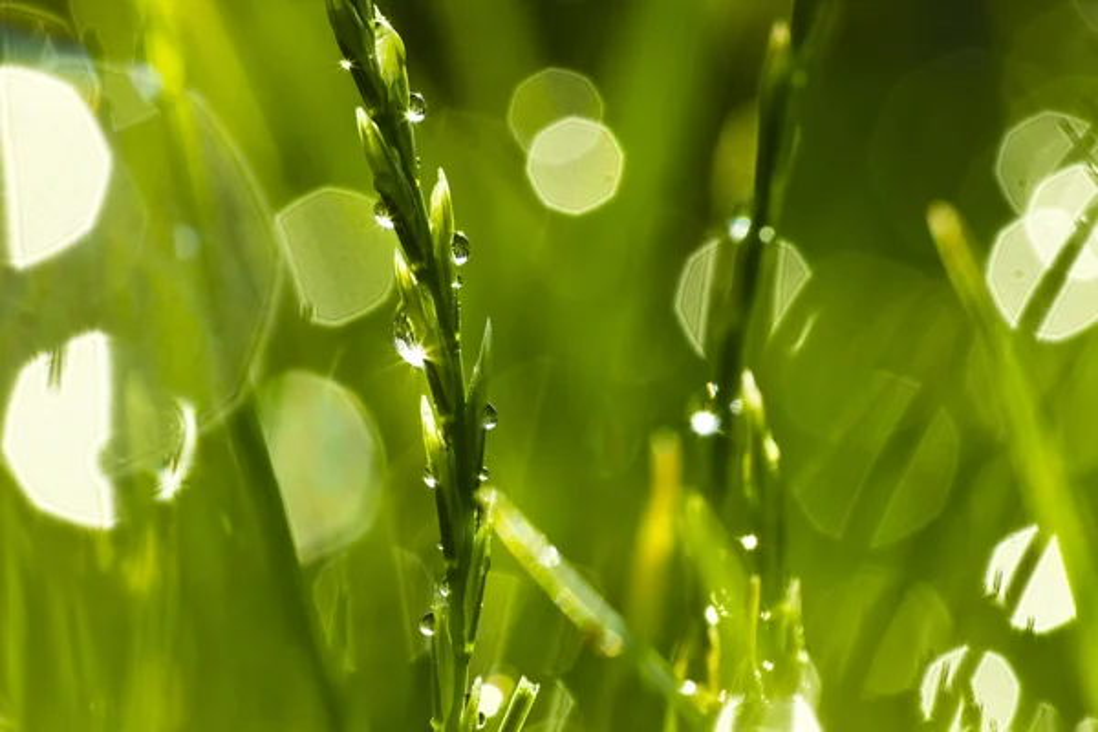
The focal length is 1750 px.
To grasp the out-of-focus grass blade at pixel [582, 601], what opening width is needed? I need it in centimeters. 0.3 centimetres.
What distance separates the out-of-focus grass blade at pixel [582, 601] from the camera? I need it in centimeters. 12.4 centimetres.
